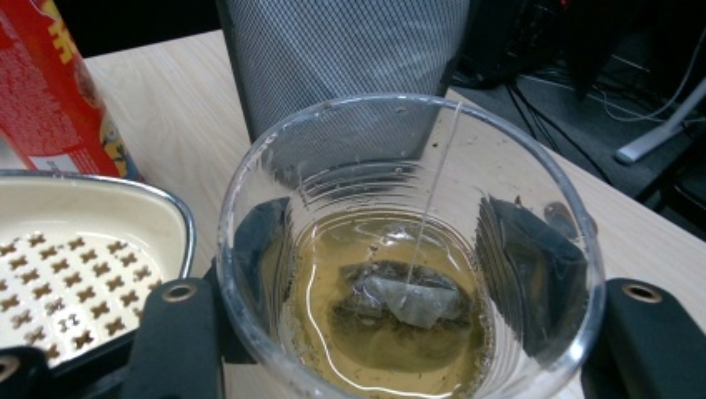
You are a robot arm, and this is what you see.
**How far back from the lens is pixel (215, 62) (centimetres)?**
about 50.1 centimetres

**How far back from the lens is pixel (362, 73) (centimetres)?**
about 25.6 centimetres

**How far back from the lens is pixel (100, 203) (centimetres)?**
about 17.3 centimetres

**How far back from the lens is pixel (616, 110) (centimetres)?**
about 172.0 centimetres

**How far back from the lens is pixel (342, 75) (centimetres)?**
about 25.7 centimetres

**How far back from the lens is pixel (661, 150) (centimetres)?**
about 152.9 centimetres

